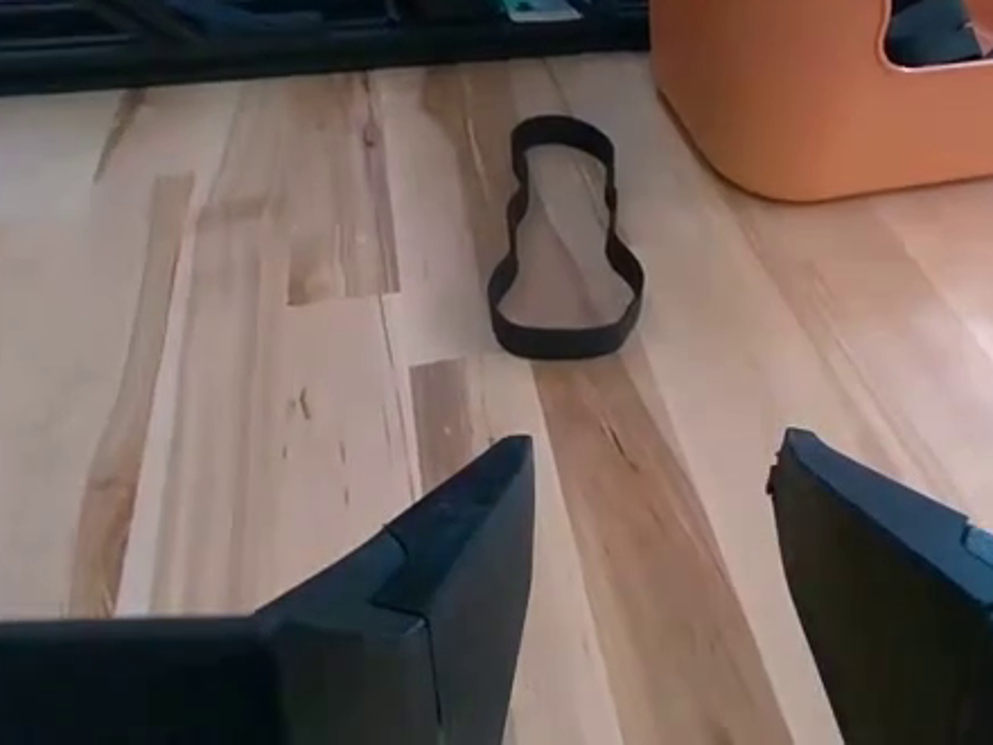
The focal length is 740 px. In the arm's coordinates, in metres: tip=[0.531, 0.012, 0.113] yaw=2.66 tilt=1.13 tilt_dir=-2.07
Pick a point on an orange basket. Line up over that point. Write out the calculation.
Orange basket: pixel (885, 118)
Going straight down, the gripper lands at: (616, 716)
Offset right in the image ≈ 0.114 m
Offset up in the image ≈ 0.215 m
Image right, in the arm's axes = (cos(yaw), sin(yaw)) = (cos(2.66), sin(2.66)) = (-0.886, 0.463)
Image up, in the arm's axes = (-sin(yaw), cos(yaw)) = (-0.463, -0.886)
Move = offset right × image right + offset up × image up = 0.114 × (-0.886, 0.463) + 0.215 × (-0.463, -0.886) = (-0.201, -0.138) m
Goal = tip + move = (0.531, 0.012) + (-0.201, -0.138) = (0.330, -0.126) m
Length of the move = √((-0.201)² + (-0.138)²) = 0.244 m
Already lined up (within 0.02 m)? 0.244 ≥ 0.02, so no
